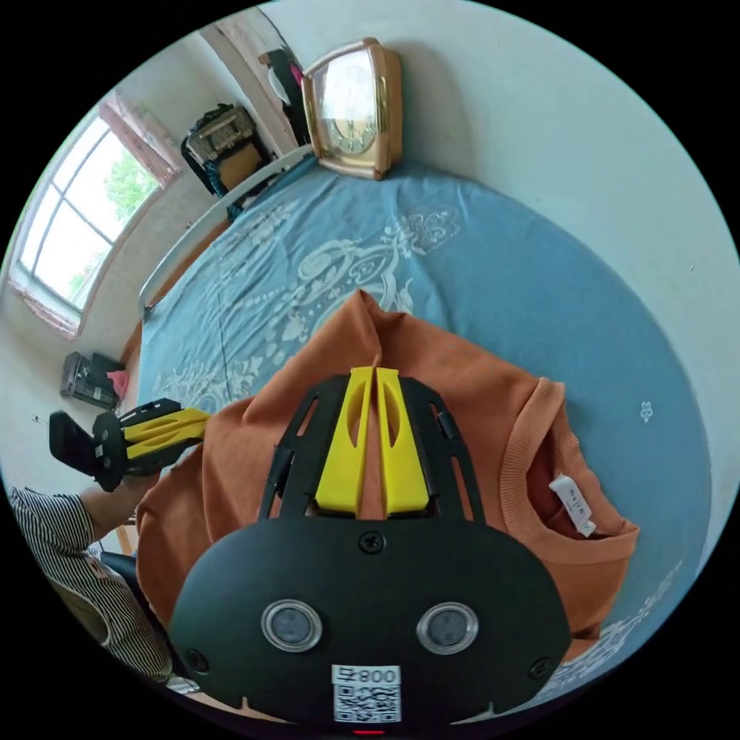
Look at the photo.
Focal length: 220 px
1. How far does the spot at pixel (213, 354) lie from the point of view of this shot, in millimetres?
Around 295 mm.
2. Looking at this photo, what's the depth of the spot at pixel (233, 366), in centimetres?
Around 27.0 cm.
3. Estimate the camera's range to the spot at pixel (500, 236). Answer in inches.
Around 8.1 in.
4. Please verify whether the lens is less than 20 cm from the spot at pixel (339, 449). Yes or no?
Yes.
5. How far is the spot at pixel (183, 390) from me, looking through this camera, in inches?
Around 11.8 in.
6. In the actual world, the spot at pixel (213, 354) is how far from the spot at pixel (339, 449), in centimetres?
Around 33.6 cm.
